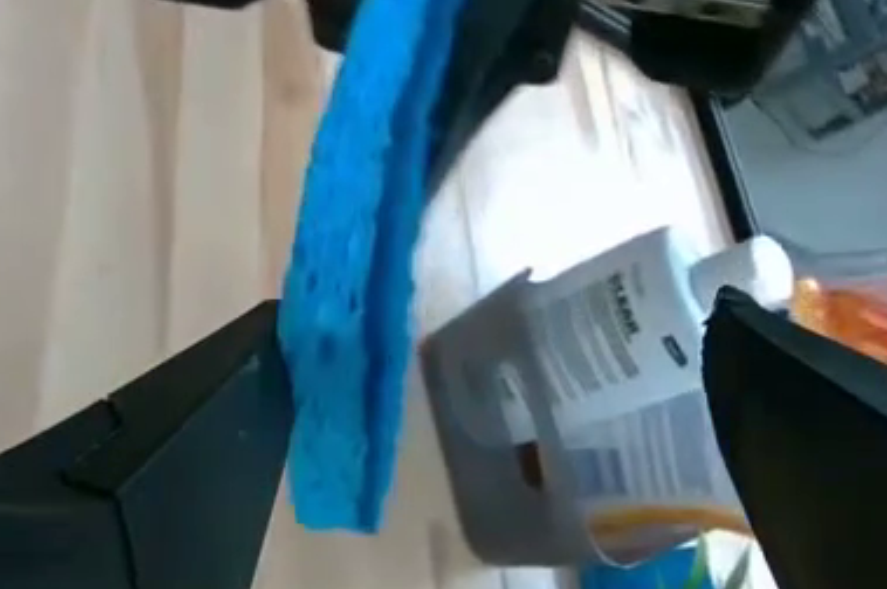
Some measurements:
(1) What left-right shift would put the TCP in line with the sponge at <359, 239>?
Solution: left by 2.2 centimeters
